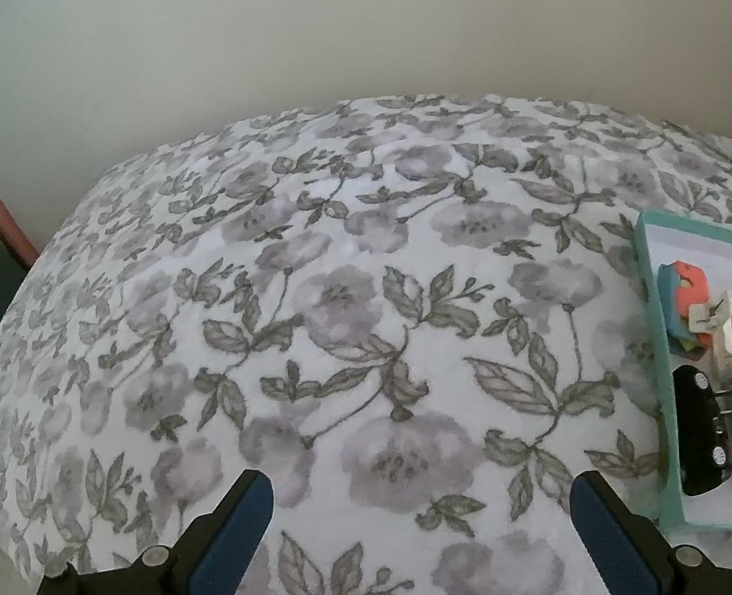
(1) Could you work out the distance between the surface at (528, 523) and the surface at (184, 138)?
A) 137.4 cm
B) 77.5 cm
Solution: B)
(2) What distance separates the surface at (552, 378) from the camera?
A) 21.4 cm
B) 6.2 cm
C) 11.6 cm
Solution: A)
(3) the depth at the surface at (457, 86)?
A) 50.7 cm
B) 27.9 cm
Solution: A)
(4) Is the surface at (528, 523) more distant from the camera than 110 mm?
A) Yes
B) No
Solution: A)
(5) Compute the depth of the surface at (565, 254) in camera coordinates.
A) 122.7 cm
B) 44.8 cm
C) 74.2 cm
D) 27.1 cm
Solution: D)
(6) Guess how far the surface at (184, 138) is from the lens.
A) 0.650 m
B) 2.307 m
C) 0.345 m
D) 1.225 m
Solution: A)
